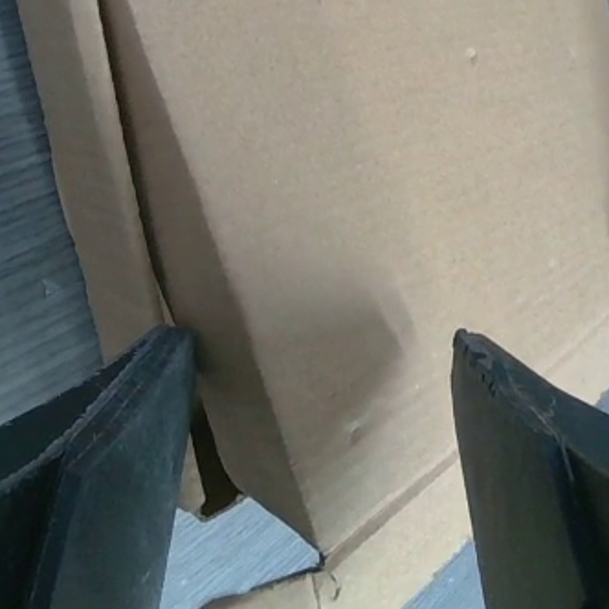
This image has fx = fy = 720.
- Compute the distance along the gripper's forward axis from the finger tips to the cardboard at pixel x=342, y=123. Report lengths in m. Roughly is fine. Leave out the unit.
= 0.04
